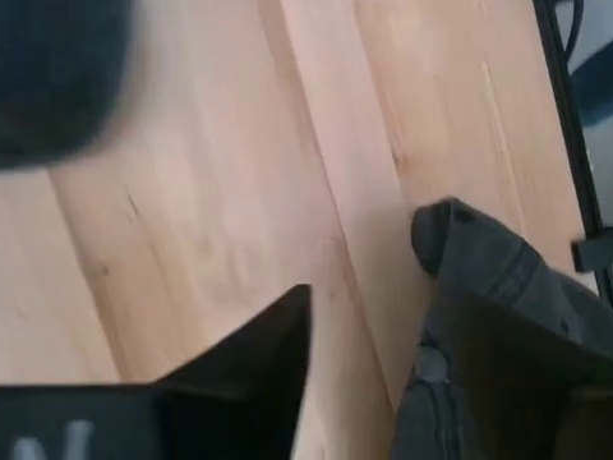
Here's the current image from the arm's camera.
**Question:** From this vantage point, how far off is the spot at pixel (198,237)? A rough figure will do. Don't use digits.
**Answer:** Twenty-three centimetres

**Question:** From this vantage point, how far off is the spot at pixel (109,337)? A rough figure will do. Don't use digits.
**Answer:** Twenty-two centimetres

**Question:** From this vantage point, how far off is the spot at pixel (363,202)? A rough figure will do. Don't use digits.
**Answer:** Twenty-six centimetres

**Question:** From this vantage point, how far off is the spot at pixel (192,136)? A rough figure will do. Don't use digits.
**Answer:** Twenty-three centimetres

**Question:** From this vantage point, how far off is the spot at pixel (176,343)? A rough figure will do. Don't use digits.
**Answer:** Twenty-two centimetres

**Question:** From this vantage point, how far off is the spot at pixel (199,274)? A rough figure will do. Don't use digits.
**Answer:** Twenty-three centimetres

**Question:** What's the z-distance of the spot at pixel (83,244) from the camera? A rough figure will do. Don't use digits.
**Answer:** Twenty-one centimetres

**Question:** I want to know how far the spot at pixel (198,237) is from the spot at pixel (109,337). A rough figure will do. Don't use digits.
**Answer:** Seven centimetres

